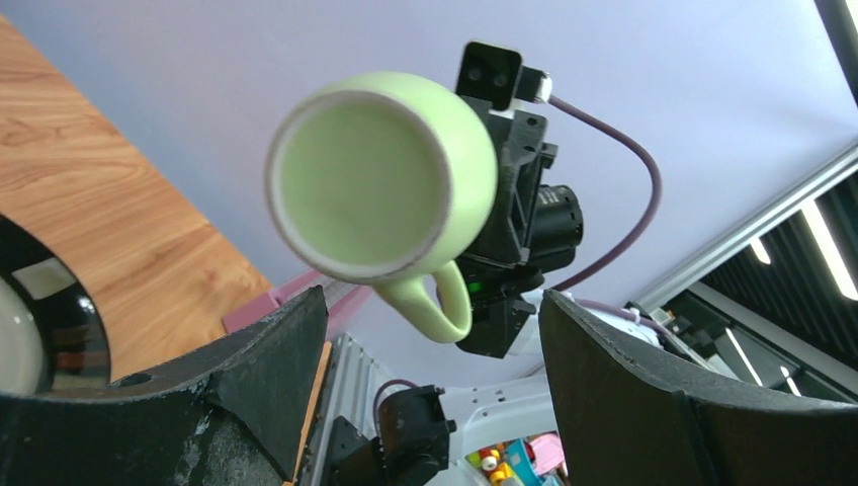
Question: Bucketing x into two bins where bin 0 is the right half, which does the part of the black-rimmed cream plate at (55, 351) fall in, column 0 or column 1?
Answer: column 1

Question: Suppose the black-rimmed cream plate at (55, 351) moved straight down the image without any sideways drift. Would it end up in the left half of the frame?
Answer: yes

